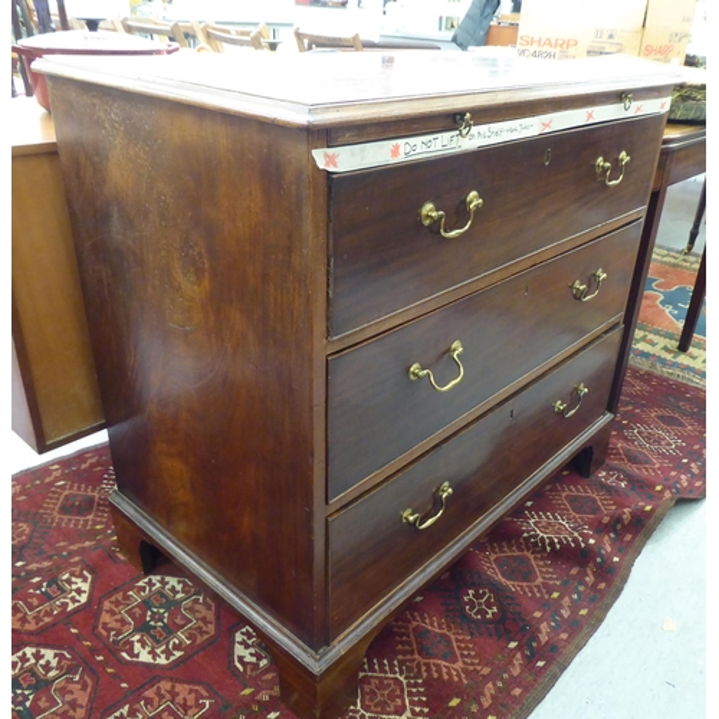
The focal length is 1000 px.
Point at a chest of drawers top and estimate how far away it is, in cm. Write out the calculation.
Location: (360, 81)
Opposite edges: (36, 68), (679, 81)
Span in the image = √((679 - 36)² + (81 - 68)²) = 643 px
Actual span ≈ 88.8 cm
Depth = focal length · actual span / span in the image = 1000 · 88.8 / 643 = 138.1 cm
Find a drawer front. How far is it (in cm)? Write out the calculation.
Location: (496, 227)
Opposite edges: (332, 268), (660, 138)
Span in the image = √((660 - 332)² + (268 - 138)²) = 353 px
Actual span ≈ 50.2 cm
Depth = focal length · actual span / span in the image = 1000 · 50.2 / 353 = 142.2 cm
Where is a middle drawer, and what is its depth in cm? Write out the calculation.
Location: (481, 364)
Opposite edges: (328, 442), (639, 237)
Span in the image = √((639 - 328)² + (442 - 237)²) = 372 px
Actual span ≈ 58.0 cm
Depth = focal length · actual span / span in the image = 1000 · 58.0 / 372 = 155.9 cm
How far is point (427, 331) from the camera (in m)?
1.457
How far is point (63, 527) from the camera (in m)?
1.984
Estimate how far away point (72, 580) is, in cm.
185.2
